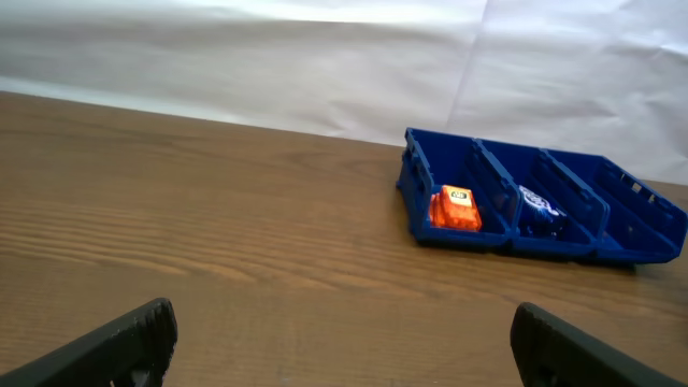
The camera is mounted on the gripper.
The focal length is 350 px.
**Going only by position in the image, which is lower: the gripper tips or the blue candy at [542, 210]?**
The gripper tips.

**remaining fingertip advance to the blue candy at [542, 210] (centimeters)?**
~29.7 cm.

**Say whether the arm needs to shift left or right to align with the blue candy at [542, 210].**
Right.

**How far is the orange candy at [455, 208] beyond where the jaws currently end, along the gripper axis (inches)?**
~11.0 in.

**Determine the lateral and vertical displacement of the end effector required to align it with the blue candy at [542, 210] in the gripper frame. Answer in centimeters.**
22.1 cm to the right, 12.3 cm down.

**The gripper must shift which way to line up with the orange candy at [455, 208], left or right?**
Right.

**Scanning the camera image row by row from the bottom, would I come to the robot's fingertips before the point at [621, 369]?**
No.

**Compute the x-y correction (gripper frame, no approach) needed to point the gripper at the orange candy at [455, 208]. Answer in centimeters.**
11.5 cm to the right, 11.3 cm down.

